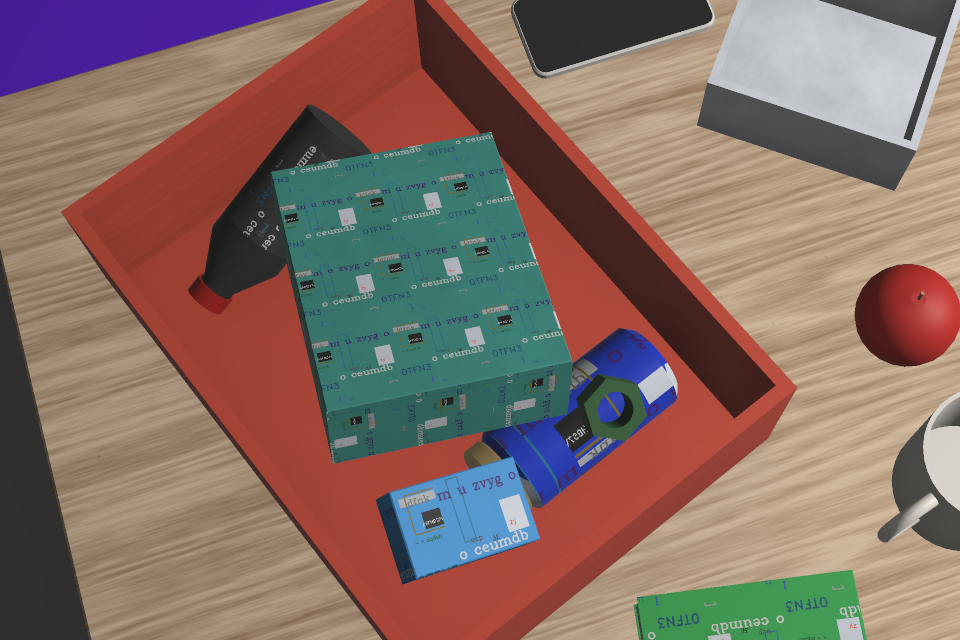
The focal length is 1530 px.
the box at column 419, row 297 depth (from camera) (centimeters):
94.5
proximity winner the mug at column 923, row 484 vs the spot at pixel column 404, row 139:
mug at column 923, row 484
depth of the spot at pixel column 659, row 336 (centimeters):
110.9
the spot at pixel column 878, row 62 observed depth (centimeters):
118.2
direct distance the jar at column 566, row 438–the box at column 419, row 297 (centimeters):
15.3
